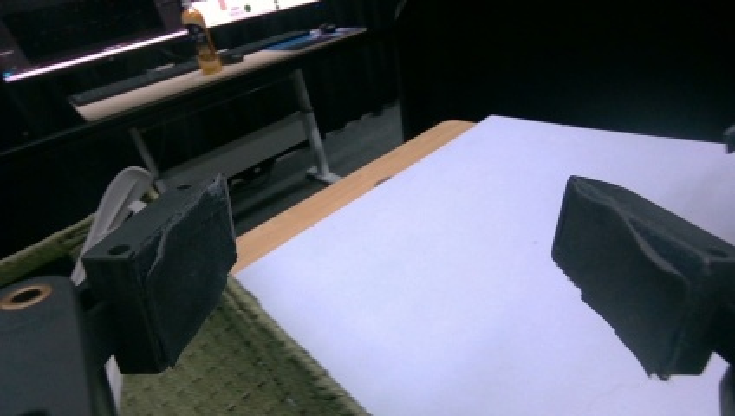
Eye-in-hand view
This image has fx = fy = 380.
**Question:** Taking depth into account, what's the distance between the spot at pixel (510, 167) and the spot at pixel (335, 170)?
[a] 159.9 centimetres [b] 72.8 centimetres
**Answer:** [a]

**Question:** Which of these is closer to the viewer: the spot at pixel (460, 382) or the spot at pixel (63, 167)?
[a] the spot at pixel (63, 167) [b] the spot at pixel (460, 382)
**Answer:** [b]

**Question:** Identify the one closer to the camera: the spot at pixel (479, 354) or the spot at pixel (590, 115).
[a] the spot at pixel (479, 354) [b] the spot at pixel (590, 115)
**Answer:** [a]

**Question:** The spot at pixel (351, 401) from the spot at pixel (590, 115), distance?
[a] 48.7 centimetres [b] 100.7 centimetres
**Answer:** [b]

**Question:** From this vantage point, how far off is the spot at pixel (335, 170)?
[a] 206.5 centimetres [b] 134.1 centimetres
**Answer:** [a]

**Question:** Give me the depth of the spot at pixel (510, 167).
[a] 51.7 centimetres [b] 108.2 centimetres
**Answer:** [a]

